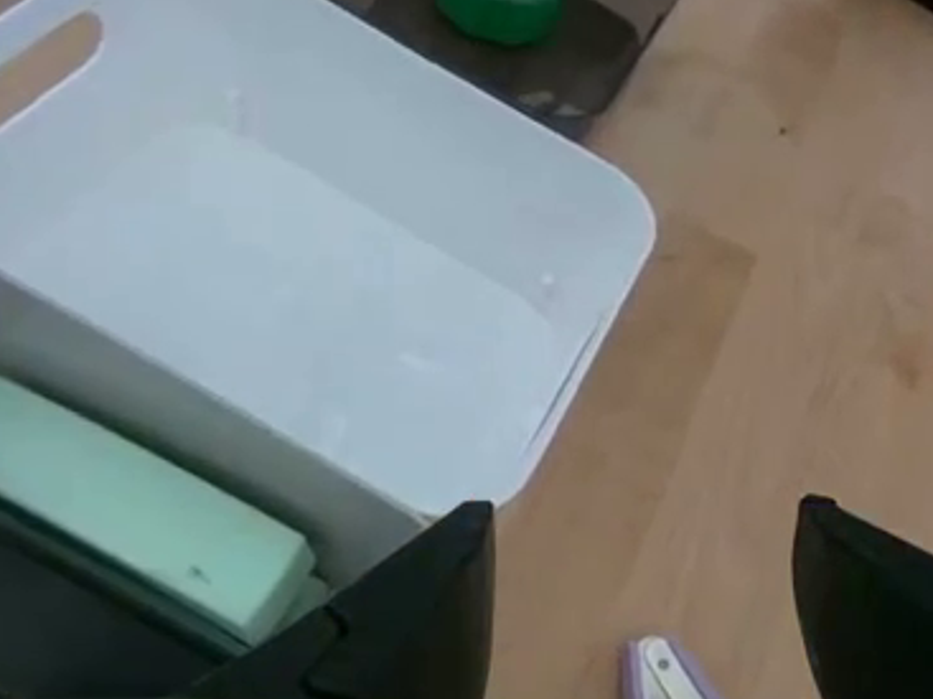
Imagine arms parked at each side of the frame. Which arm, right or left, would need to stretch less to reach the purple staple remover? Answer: right
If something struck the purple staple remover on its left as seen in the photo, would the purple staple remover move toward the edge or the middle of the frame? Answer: the edge
